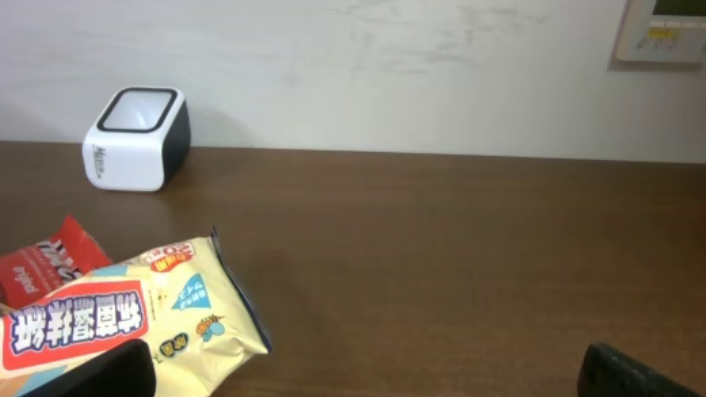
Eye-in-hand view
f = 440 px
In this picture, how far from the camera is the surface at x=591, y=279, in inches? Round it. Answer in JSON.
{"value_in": 15}
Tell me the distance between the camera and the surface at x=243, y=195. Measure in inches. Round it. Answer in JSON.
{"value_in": 20}
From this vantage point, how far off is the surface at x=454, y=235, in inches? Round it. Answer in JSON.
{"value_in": 18}
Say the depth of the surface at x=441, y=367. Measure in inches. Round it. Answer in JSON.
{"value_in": 12}
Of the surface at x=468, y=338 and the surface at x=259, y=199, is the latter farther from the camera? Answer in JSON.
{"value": true}
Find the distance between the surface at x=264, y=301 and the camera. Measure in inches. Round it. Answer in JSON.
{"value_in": 14}
